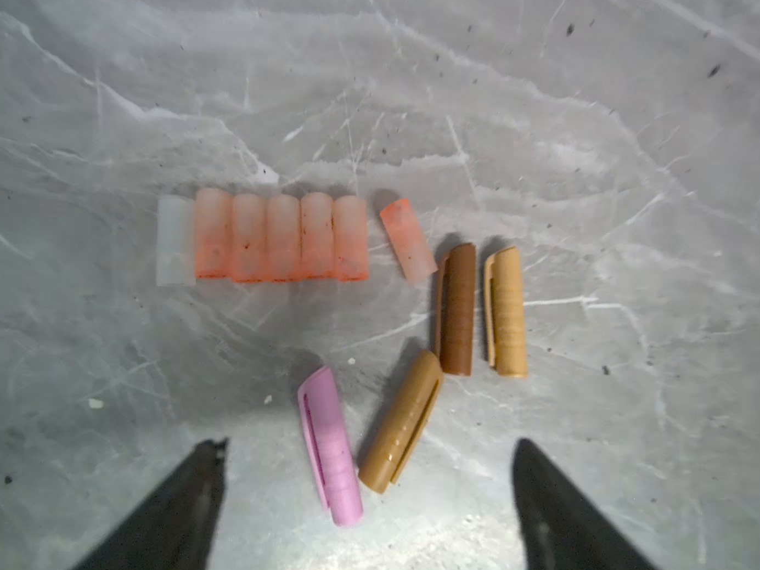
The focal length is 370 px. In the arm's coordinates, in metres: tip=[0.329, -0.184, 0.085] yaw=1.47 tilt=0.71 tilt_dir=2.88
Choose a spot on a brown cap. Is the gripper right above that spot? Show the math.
Brown cap: pixel (403, 424)
Going straight down, the gripper lands at: (344, 417)
Gap right in the image ≈ 0.025 m
Gap up in the image ≈ -0.002 m
Image right, in the arm's axes = (cos(yaw), sin(yaw)) = (cos(1.47), sin(1.47)) = (0.101, 0.995)
Image up, in the arm's axes = (-sin(yaw), cos(yaw)) = (-0.995, 0.101)
Move = gap right × image right + gap up × image up = 0.025 × (0.101, 0.995) + (-0.002) × (-0.995, 0.101) = (0.005, 0.025) m
Target = tip + move = (0.329, -0.184) + (0.005, 0.025) = (0.334, -0.159) m
Distance to move = √(0.005² + 0.025²) = 0.025 m
Lined up (within 0.02 m)? 0.025 ≥ 0.02, so no
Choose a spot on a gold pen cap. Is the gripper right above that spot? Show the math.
Gold pen cap: pixel (502, 278)
Going straight down, the gripper lands at: (344, 417)
Gap right in the image ≈ 0.076 m
Gap up in the image ≈ 0.058 m
Image right, in the arm's axes = (cos(yaw), sin(yaw)) = (cos(1.47), sin(1.47)) = (0.101, 0.995)
Image up, in the arm's axes = (-sin(yaw), cos(yaw)) = (-0.995, 0.101)
Move = gap right × image right + gap up × image up = 0.076 × (0.101, 0.995) + 0.058 × (-0.995, 0.101) = (-0.050, 0.081) m
Target = tip + move = (0.329, -0.184) + (-0.050, 0.081) = (0.279, -0.103) m
Distance to move = √((-0.050)² + 0.081²) = 0.095 m
Lined up (within 0.02 m)? 0.095 ≥ 0.02, so no
